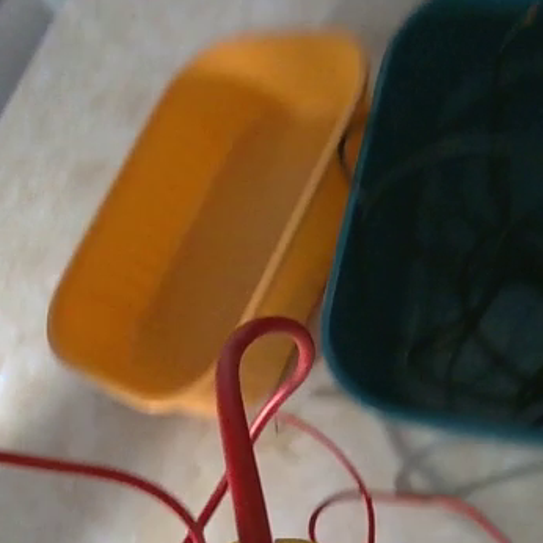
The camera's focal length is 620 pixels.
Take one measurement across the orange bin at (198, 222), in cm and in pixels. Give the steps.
Physical size ~ 24.4 cm
Edges: (129, 404), (330, 31)
Apparent size = sqrt((330 - 129)**2 + (404 - 31)**2) = 424 px
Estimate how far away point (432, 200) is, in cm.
34.8
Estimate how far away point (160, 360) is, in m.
0.417
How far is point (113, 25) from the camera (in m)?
0.646
